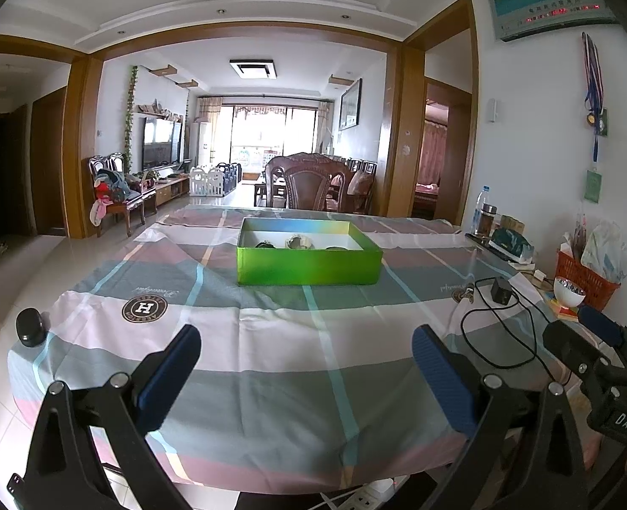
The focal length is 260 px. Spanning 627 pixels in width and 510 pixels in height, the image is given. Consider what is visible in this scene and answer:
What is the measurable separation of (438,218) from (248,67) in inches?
155.24

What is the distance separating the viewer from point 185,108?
462.4cm

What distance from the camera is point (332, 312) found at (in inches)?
16.46

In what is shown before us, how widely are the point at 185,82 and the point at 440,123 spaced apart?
5.351 metres

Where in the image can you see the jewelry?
(299, 242)

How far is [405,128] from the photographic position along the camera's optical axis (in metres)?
2.257

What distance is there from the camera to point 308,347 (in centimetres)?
33.4

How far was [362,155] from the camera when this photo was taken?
3583 millimetres

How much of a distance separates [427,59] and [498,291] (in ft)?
9.096

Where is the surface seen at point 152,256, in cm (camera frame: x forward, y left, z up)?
(51.9, 37.2, -0.3)

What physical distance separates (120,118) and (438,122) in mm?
5830

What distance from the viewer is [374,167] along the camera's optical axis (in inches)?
114.09

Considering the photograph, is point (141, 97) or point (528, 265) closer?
point (528, 265)

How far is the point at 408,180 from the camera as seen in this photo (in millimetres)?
2455

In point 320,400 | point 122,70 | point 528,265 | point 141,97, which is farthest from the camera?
point 141,97

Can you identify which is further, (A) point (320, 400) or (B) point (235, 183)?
(B) point (235, 183)

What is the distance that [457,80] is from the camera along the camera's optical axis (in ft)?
6.870

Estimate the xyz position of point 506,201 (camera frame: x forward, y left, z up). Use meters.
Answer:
(0.962, -0.915, 0.246)

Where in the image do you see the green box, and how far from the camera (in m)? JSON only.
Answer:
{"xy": [309, 271], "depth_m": 0.477}
